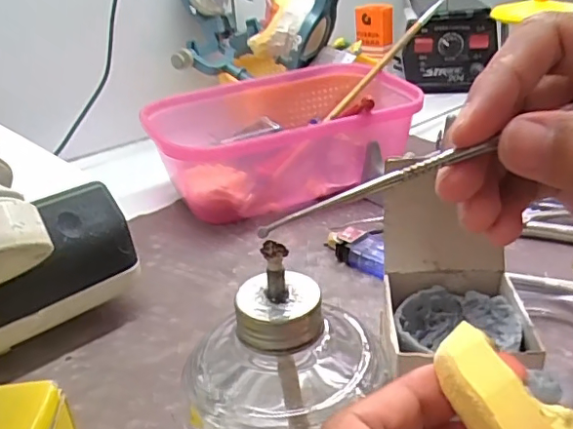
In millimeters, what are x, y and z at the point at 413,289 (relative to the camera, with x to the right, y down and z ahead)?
(57, 34, 246)

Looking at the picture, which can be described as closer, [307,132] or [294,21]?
[307,132]

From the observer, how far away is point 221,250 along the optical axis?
0.344m

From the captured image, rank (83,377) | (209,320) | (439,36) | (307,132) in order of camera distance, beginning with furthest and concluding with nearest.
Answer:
1. (439,36)
2. (307,132)
3. (209,320)
4. (83,377)

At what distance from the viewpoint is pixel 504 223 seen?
0.568ft

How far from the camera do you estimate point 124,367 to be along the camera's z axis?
0.835ft

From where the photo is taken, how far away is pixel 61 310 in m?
0.258

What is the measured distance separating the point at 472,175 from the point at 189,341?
0.164m

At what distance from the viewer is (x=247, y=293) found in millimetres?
182

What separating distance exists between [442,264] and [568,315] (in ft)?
0.239

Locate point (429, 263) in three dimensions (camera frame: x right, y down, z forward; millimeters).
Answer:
(64, 22, 243)

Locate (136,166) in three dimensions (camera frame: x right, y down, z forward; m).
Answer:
(-0.144, -0.046, 0.528)

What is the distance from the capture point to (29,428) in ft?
0.596

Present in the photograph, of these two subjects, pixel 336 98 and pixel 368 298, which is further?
pixel 336 98

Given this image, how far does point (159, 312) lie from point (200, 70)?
0.911 feet

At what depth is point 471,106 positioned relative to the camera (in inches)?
6.13

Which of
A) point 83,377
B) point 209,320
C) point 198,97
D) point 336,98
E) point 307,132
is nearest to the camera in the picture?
point 83,377

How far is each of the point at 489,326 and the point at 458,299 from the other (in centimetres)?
1.9

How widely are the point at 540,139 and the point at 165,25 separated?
0.432 metres

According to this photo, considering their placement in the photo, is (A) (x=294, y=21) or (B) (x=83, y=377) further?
(A) (x=294, y=21)

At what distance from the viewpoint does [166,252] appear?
0.348 meters

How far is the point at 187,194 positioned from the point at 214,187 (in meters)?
0.033

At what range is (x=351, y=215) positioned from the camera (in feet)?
1.222
